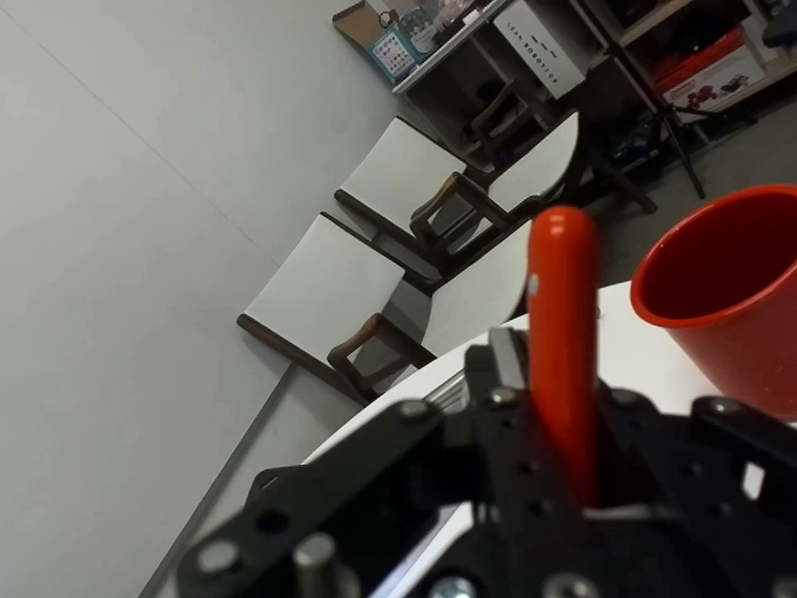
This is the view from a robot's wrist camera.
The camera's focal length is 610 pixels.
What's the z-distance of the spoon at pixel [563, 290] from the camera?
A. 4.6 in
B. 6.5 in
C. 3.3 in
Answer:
A. 4.6 in
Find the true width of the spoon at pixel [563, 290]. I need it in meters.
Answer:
0.013 m
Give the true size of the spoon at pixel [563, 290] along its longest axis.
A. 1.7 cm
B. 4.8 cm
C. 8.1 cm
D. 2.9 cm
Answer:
B. 4.8 cm
